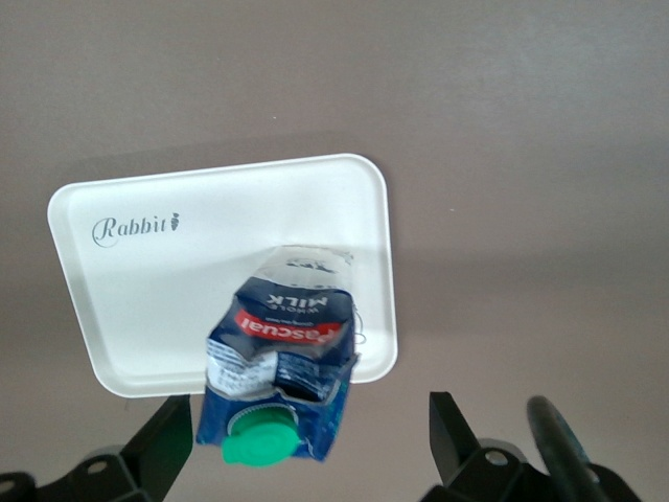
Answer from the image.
What's the distance from my viewpoint to the milk in cm? Format: JSON
=> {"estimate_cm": 18.5}
Find the depth of the tray @ column 157, row 294. (Unit: cm) Format: JSON
=> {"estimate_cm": 38.4}
